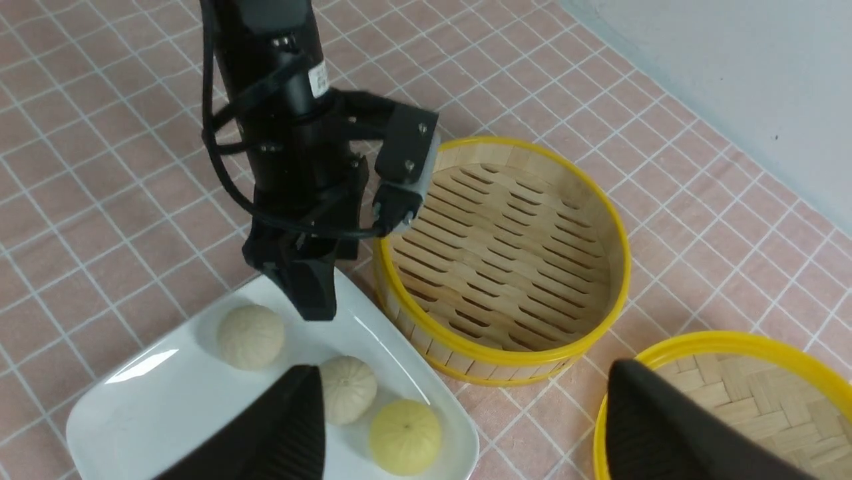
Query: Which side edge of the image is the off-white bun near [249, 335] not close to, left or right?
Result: Right.
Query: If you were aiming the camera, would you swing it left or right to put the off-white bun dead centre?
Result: Left.
